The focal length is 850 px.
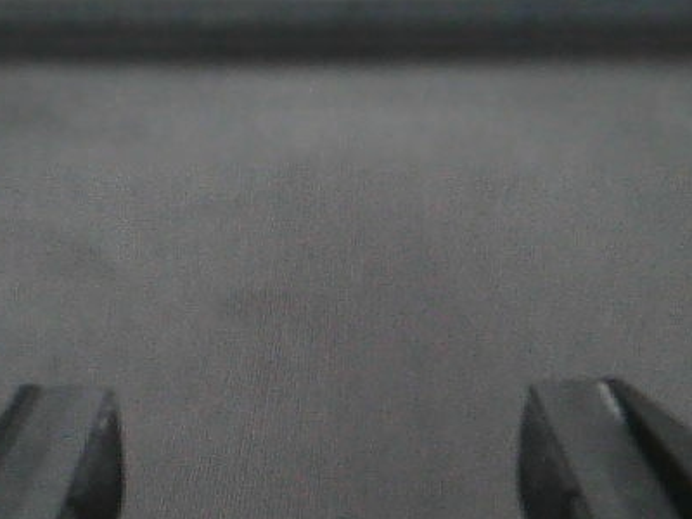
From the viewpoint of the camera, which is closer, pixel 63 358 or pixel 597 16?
pixel 63 358

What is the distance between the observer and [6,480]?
0.303 feet

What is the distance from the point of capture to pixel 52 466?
0.313 feet

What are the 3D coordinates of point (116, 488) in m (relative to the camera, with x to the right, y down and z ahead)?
(-0.030, 0.030, 0.114)

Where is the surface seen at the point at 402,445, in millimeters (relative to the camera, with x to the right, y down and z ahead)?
(29, 98, 461)

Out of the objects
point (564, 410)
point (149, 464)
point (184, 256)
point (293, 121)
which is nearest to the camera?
point (564, 410)

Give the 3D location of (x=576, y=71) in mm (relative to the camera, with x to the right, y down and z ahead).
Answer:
(235, -191, 876)

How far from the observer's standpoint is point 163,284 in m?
0.58

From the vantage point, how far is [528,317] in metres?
0.55

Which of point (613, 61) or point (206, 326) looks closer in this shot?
point (206, 326)

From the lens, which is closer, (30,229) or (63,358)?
(63,358)

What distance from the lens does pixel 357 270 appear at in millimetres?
592

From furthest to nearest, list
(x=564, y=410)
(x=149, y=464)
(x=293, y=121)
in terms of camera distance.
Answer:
(x=293, y=121) → (x=149, y=464) → (x=564, y=410)

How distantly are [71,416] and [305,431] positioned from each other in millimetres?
374

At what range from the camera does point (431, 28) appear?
0.91 m

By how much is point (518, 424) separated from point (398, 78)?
486 mm

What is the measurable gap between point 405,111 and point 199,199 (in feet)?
0.77

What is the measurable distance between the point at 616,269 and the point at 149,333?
31.2 centimetres

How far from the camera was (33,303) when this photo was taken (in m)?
0.57

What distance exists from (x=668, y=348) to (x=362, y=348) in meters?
0.18

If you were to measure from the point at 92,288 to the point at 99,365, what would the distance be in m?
0.08

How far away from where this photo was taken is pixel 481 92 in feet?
2.75

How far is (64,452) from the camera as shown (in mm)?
98
